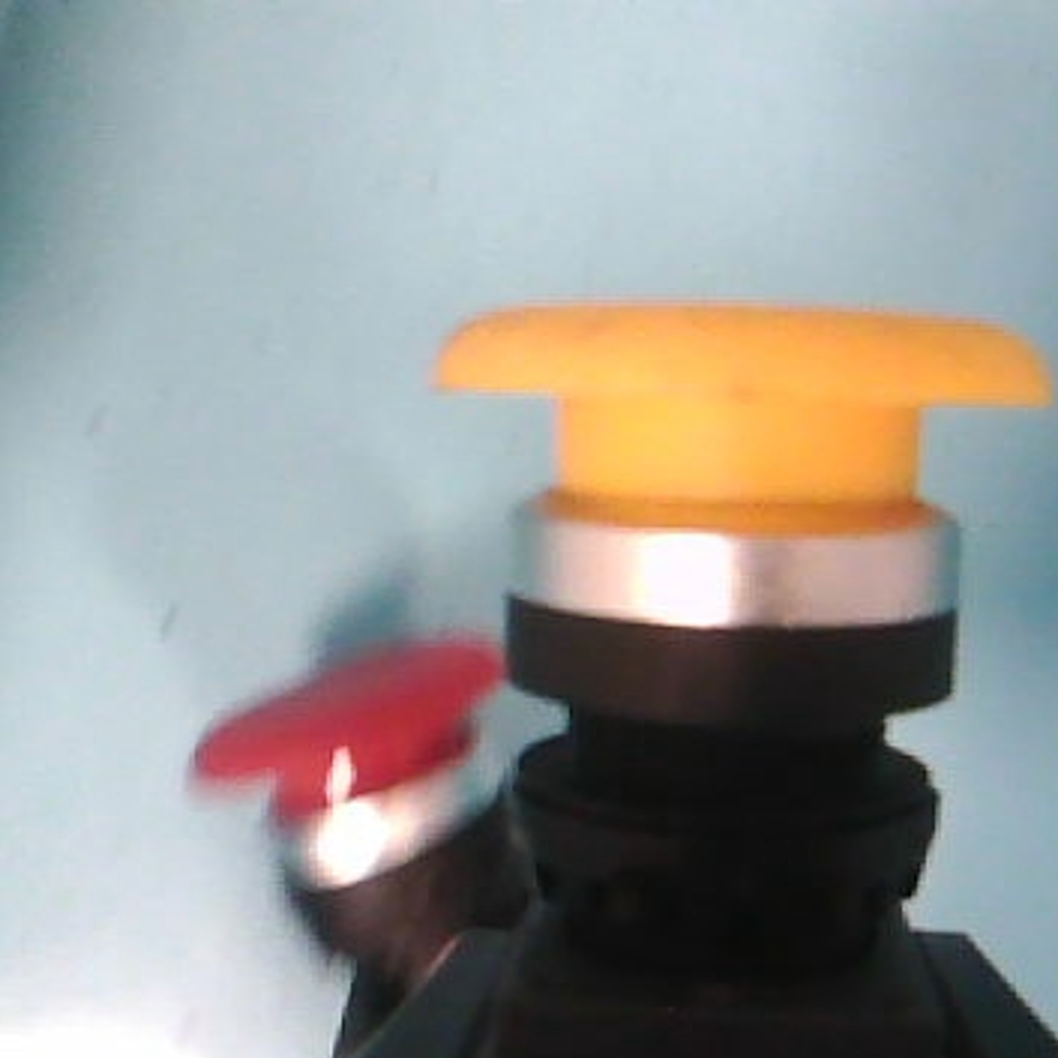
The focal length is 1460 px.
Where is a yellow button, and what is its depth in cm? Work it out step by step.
Location: (732, 418)
Endpoints: (744, 307), (744, 526)
Size in pixels = 526 - 307 = 219 px
Physical size: about 1.3 cm
Distance from the camera = focal length * physical size / size in pixels = 1460 * 1.3 / 219 = 8.7 cm
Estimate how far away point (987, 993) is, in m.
0.103
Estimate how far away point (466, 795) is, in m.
0.174
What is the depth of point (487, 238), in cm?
21.1
